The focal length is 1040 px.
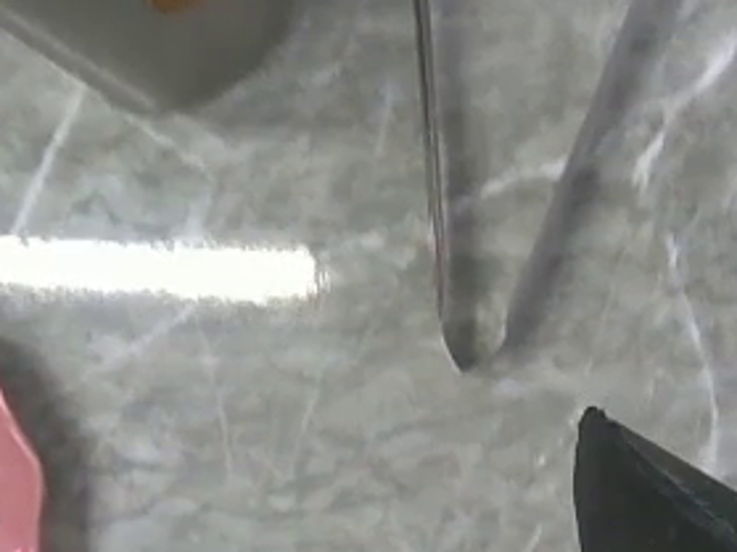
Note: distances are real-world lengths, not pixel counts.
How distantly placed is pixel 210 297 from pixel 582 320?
0.453 ft

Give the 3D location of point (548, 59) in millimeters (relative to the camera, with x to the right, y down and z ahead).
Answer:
(64, -78, 383)

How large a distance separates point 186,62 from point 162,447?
144mm

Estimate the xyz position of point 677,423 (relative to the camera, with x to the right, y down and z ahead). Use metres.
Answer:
(0.105, 0.051, 0.360)

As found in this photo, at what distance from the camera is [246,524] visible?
1.253 feet

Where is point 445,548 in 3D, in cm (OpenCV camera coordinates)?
(2.7, 9.7, 36.8)

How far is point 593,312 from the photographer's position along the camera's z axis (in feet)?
1.211

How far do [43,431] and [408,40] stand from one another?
206mm

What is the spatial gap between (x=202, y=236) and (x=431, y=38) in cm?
11.4

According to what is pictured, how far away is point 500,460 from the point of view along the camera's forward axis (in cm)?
36.9

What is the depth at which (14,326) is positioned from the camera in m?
0.408

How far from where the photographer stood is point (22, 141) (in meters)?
0.418

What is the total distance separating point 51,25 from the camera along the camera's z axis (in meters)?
0.312

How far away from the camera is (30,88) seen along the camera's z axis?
1.377 ft

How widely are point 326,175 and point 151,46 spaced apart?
8.4cm

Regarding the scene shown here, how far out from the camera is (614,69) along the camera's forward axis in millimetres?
378

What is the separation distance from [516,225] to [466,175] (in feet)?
0.085

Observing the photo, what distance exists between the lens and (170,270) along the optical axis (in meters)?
0.399
